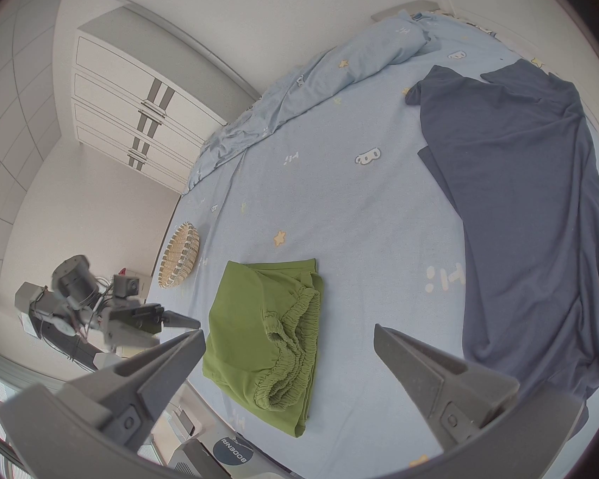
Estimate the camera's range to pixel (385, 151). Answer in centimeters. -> 30.2 cm
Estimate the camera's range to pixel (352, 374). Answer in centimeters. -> 20.3 cm
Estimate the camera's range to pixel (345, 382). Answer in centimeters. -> 20.3 cm
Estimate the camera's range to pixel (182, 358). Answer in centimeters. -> 6.3 cm
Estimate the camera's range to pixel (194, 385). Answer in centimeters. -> 36.6 cm
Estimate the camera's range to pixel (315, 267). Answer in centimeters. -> 30.2 cm
